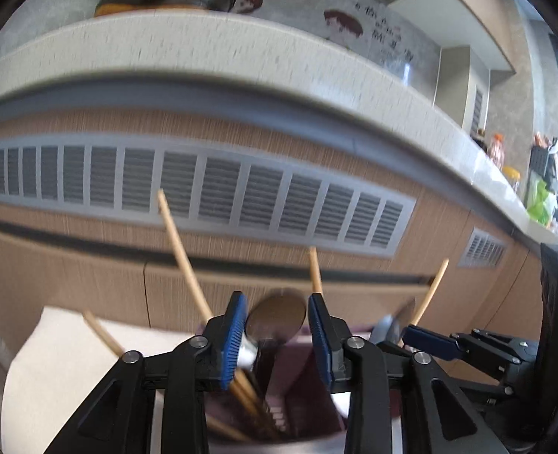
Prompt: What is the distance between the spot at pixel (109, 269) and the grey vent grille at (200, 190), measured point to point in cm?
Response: 13.8 centimeters.

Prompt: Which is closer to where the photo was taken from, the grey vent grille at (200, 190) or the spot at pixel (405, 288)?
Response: The grey vent grille at (200, 190).

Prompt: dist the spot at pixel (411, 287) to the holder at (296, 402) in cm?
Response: 25.6 centimeters.

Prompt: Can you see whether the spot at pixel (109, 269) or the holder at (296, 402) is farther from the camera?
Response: The spot at pixel (109, 269).

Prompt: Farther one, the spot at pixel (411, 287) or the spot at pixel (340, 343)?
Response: The spot at pixel (411, 287).

